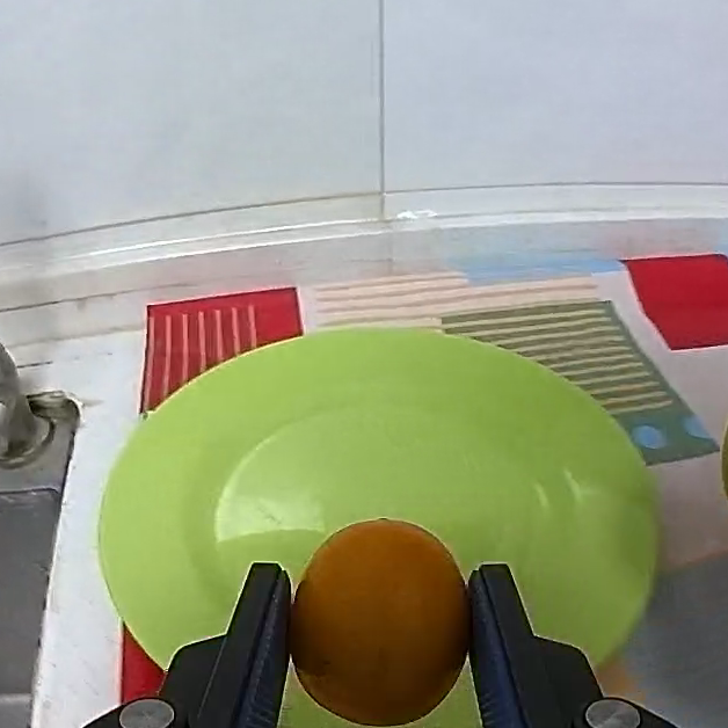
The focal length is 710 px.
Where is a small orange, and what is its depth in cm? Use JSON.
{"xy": [383, 601], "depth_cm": 10.8}
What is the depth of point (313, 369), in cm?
34.5
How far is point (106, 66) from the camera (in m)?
0.330
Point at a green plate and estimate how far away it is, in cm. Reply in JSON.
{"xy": [299, 438], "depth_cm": 31.6}
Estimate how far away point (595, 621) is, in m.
0.229
